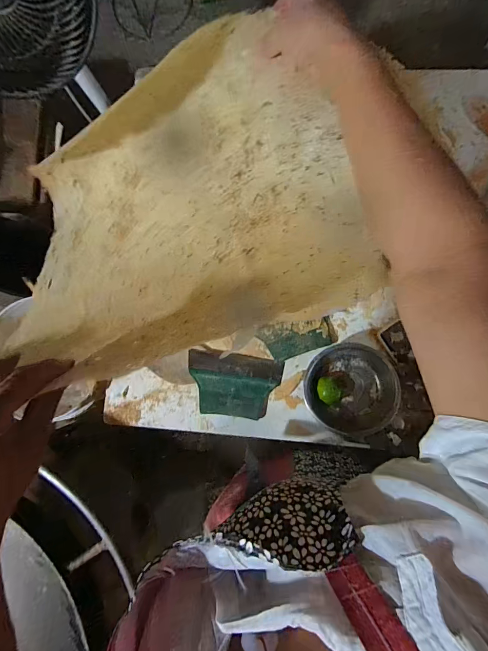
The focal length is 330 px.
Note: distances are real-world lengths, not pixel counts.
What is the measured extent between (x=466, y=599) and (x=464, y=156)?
0.78 m

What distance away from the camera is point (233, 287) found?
1.276 feet

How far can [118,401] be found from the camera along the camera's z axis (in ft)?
2.27

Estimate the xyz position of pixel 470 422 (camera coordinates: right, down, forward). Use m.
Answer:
(0.136, 0.058, 0.196)

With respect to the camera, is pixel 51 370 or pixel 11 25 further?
pixel 11 25

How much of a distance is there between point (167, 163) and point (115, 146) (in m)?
0.10

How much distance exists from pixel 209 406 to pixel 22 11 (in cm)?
69.7

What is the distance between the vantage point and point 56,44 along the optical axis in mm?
520

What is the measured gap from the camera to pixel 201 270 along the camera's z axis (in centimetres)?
44.3

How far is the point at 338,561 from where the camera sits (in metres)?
0.22

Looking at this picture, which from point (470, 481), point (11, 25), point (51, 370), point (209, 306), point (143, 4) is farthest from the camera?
point (143, 4)

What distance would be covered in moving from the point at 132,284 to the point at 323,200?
0.30m

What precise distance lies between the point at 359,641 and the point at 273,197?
16.15 inches

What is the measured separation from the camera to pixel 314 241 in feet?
1.24

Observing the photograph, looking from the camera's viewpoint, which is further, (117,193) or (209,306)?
(117,193)

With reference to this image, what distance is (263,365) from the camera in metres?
0.68

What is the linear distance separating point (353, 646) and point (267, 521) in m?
0.11

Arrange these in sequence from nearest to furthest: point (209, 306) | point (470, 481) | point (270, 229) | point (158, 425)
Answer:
point (470, 481), point (209, 306), point (270, 229), point (158, 425)

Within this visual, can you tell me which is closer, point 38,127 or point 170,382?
point 170,382

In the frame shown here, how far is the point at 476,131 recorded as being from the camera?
67.0cm

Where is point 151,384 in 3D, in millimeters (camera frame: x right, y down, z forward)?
(-197, 125, 698)

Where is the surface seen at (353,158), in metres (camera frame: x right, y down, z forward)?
(0.108, -0.164, 0.322)

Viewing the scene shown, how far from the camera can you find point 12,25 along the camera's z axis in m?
0.48
